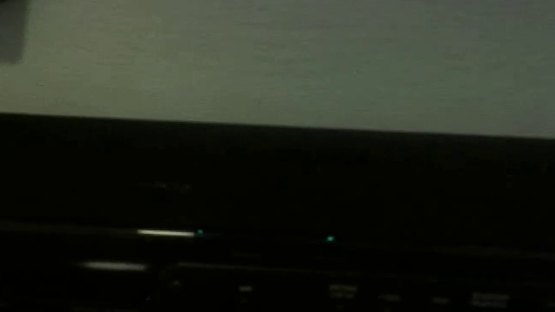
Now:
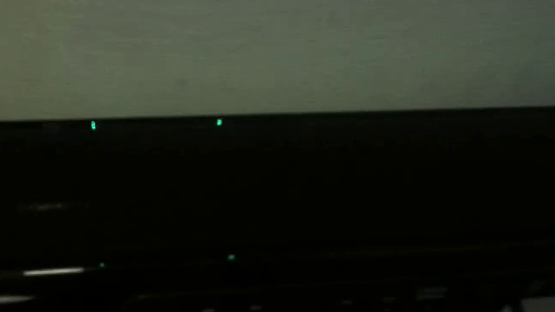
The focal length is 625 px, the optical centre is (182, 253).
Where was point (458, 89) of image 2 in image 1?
[548, 127]
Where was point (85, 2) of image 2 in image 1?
[176, 24]
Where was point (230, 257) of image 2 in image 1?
[272, 236]
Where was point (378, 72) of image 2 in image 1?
[460, 104]
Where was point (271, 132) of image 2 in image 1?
[334, 138]
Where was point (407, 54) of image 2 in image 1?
[492, 89]
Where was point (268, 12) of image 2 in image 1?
[348, 40]
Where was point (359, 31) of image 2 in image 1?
[441, 62]
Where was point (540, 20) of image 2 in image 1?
out of view
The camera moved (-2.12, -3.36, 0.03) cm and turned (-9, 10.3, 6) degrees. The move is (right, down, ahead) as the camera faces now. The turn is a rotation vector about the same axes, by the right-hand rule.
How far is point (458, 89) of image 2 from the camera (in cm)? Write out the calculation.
Match in image 1: (548, 127)
Lens distortion: small
Corrected for the turn = (548, 127) rotated by (9, -10.3, -6) degrees = (404, 4)
Parallax in y = 4 - 89 = -85 px
Pixels from centre = 4 - 253 = -249 px
Depth = (focal length * move down - pixels from centre * move ahead) / parallax = (625 * (-3.36) - (-249) * 0.03) / (-85) = (-2100 - (-7.47)) / (-85) = -2092.53 / (-85) = 24.6 cm
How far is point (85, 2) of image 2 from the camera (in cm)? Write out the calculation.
Match in image 1: (176, 24)
Lens distortion: small
Corrected for the turn = (176, 24) rotated by (9, -10.3, -6) degrees = (25, -94)
Parallax in y = -94 - 2 = -96 px
Pixels from centre = -94 - 253 = -347 px
Depth = (focal length * move down - pixels from centre * move ahead) / parallax = (625 * (-3.36) - (-347) * 0.03) / (-96) = (-2100 - (-10.41)) / (-96) = -2089.59 / (-96) = 21.8 cm
